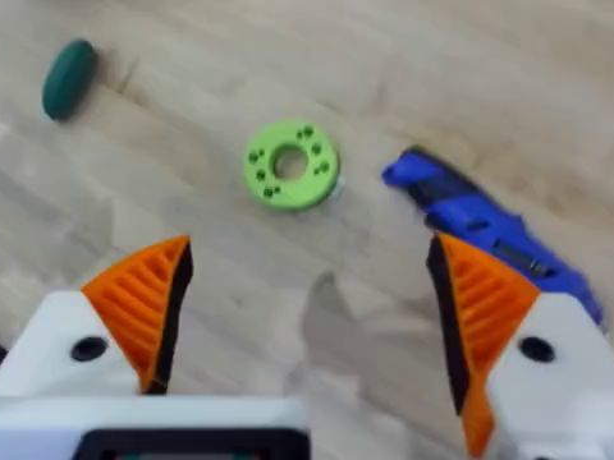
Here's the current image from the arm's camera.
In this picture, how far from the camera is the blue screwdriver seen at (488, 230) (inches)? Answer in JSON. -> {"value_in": 14.9}
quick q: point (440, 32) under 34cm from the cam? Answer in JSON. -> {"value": false}
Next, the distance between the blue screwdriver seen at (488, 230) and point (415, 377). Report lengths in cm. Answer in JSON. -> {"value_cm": 14.1}
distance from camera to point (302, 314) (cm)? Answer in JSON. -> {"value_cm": 43.1}
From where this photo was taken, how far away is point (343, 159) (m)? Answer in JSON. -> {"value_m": 0.447}
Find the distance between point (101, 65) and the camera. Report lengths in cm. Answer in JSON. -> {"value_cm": 50.7}
